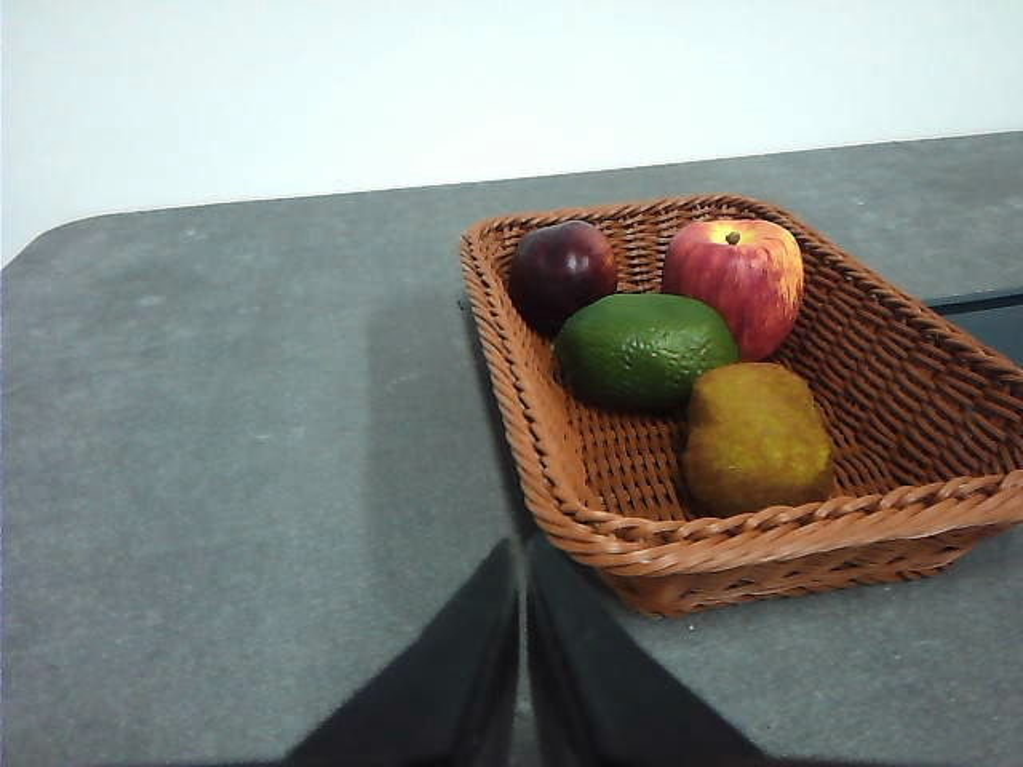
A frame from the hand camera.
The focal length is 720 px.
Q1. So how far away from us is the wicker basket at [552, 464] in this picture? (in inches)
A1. Somewhere near 9.2 in.

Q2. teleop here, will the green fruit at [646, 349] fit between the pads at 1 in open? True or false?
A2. false

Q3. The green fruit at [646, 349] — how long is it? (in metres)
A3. About 0.085 m, I think.

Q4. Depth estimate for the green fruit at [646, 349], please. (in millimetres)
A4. The depth is 317 mm.

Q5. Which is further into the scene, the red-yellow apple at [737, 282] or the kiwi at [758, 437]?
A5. The farther one is the red-yellow apple.

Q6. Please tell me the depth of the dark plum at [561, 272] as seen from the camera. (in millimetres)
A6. The depth is 383 mm.

